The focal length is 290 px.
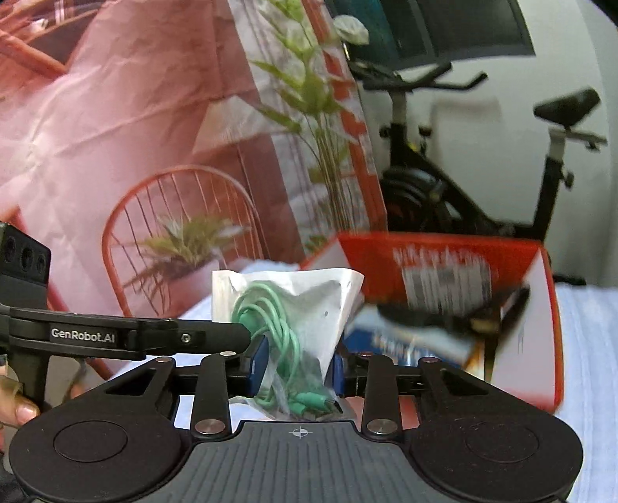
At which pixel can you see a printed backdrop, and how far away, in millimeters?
[134,115], 519 millimeters

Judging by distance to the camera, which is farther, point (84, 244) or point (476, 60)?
point (476, 60)

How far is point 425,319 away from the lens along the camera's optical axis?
0.352m

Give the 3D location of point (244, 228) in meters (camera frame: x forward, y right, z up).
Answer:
(0.751, -0.166, 0.060)

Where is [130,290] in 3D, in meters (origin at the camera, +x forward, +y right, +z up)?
(0.580, -0.410, -0.083)

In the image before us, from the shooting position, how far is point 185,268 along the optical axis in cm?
66.2

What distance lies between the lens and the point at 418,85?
2.152 ft

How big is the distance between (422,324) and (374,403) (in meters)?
0.303

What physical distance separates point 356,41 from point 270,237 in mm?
1156

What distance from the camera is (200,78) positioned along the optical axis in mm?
595

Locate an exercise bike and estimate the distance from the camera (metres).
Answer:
[415, 190], 1.031 metres

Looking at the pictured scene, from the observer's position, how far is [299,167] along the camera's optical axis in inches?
32.64

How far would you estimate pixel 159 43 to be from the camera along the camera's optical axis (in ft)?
1.657

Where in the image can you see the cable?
(271, 327)

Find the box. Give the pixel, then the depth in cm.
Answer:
[448,268], 36.0 cm

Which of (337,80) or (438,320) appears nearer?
(438,320)

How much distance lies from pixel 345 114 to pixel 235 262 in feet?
1.952

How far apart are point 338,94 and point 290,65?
0.198 meters

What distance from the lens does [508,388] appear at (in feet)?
0.668

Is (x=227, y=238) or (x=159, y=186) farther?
(x=227, y=238)

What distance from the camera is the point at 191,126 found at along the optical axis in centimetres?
61.2
